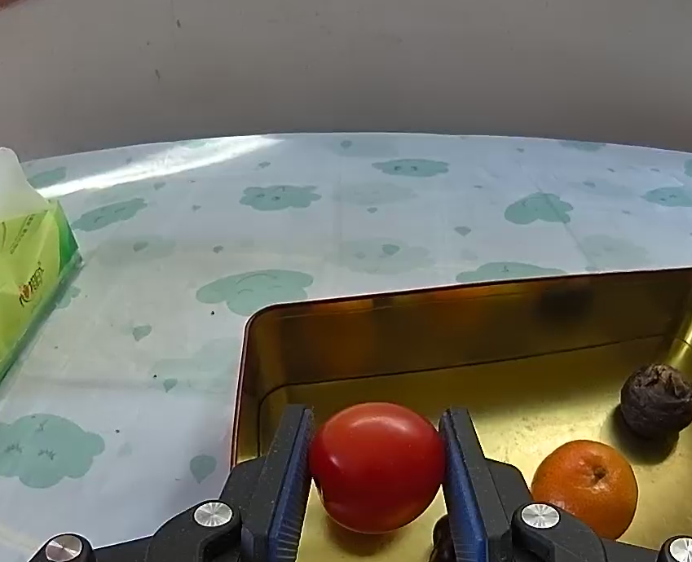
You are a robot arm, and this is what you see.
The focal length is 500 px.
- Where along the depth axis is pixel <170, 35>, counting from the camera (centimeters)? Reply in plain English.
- The distance between the lens and pixel <170, 35> is 56.3 cm.
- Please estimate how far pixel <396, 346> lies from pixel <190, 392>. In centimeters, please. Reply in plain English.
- Pixel <190, 392> lies at a distance from pixel <396, 346> of about 10.1 cm.
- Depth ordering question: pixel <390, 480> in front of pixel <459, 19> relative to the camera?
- yes
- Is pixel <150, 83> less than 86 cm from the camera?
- yes
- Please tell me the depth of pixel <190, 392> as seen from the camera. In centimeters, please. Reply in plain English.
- The camera depth at pixel <190, 392> is 22.9 cm.
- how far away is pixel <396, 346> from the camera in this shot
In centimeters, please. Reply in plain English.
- The depth of pixel <396, 346> is 22.1 cm.
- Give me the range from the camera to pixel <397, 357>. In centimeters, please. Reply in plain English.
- Measured from the camera, pixel <397, 357> is 22.5 cm away.
